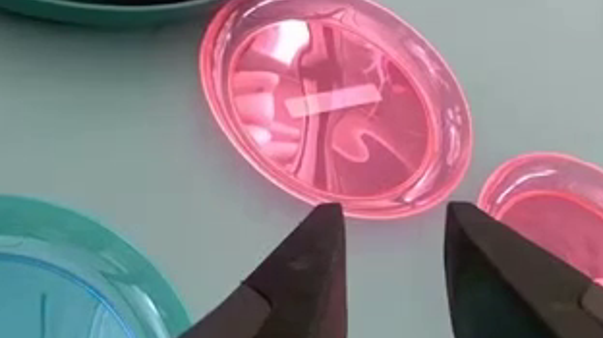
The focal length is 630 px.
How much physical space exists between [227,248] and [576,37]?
1.127 ft

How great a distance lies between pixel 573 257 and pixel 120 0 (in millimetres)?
280

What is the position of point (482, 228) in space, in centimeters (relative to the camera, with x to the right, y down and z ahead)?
(2.7, 0.9, 9.3)

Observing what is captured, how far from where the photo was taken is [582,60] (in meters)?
0.466

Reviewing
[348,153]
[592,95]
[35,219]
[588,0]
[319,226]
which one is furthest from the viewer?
[588,0]

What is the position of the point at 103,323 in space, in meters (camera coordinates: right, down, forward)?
(-0.076, 0.060, 0.249)

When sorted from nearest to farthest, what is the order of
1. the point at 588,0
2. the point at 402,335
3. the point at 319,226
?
the point at 319,226, the point at 402,335, the point at 588,0

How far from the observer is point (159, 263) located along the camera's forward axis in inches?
10.71

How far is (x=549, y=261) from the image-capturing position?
8.1cm

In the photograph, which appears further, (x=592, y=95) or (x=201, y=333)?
(x=592, y=95)

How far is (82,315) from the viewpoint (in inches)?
9.77

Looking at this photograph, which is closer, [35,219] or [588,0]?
[35,219]

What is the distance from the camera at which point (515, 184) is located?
35.7 cm

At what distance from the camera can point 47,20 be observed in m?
0.319

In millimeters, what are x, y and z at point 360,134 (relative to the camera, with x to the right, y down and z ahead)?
(33, -20, 352)

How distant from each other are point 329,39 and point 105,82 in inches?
5.46

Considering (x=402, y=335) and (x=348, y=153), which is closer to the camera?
(x=402, y=335)

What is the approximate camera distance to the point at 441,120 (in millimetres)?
376

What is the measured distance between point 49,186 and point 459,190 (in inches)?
8.40

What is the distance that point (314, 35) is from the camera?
380 millimetres

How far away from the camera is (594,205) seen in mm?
374

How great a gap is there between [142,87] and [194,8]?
4.9 cm

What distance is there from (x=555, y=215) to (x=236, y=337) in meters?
0.339
